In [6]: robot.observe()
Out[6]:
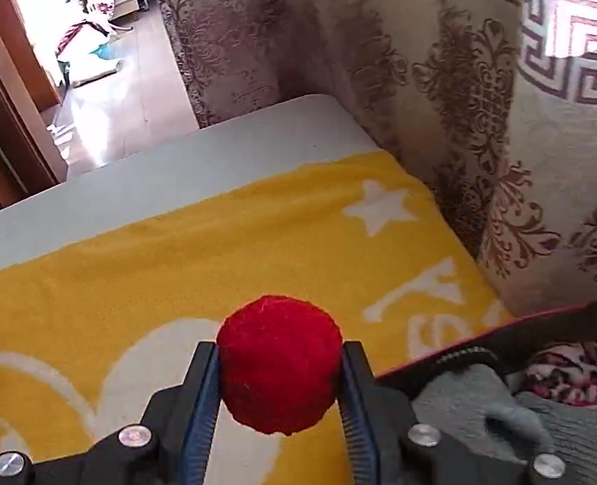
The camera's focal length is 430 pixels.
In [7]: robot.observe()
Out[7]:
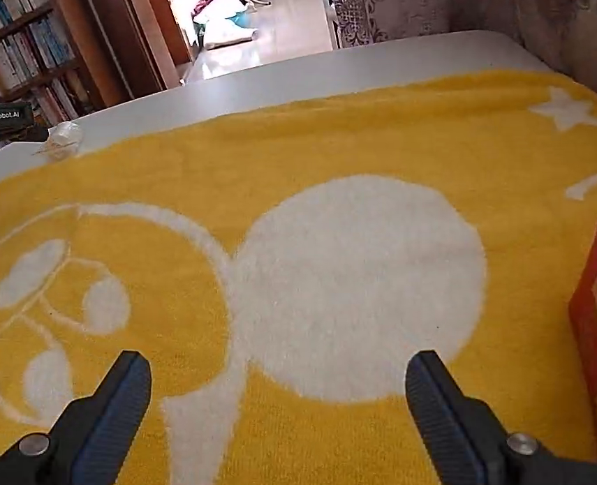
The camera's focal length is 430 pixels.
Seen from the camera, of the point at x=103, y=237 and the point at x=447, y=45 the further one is the point at x=447, y=45.
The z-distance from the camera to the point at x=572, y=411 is 14 centimetres.
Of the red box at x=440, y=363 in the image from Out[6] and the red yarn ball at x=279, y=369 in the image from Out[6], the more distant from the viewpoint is the red box.
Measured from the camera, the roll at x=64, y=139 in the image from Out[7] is 42 centimetres away.
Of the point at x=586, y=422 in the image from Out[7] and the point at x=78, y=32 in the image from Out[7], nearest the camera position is the point at x=586, y=422 in the image from Out[7].
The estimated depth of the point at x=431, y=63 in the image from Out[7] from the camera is 40 centimetres.
